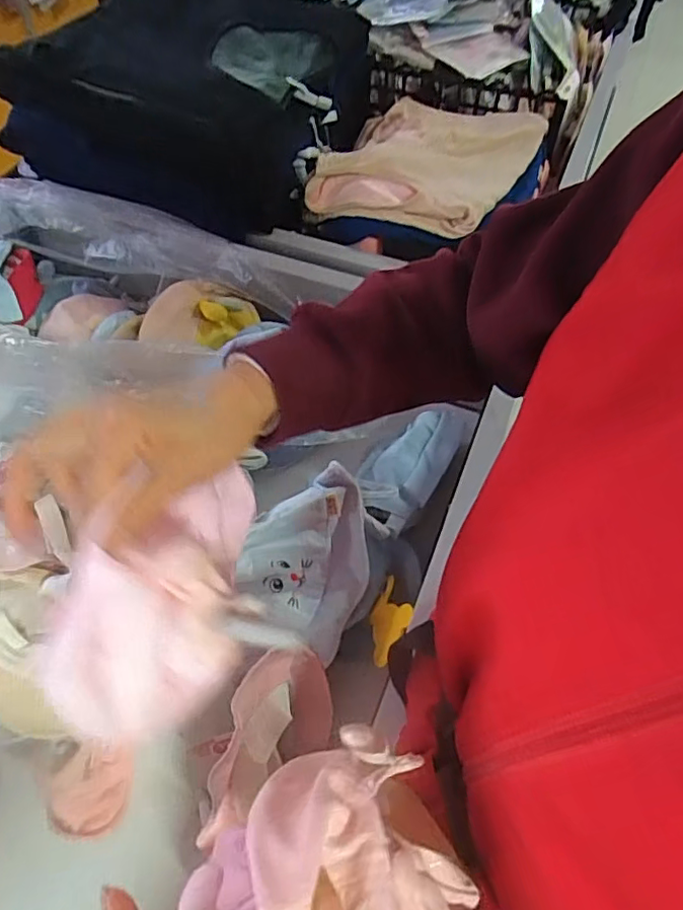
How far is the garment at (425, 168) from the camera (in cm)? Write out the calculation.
Opposite edges: (318, 155), (518, 179)
Real size ≈ 28.9 cm
Apparent size = sqrt((518 - 318)^2 + (179 - 155)^2) = 201 px
Focal length ≈ 570 px
Depth = focal length * real size / apparent size = 570 * 28.9 / 201 = 82.0 cm
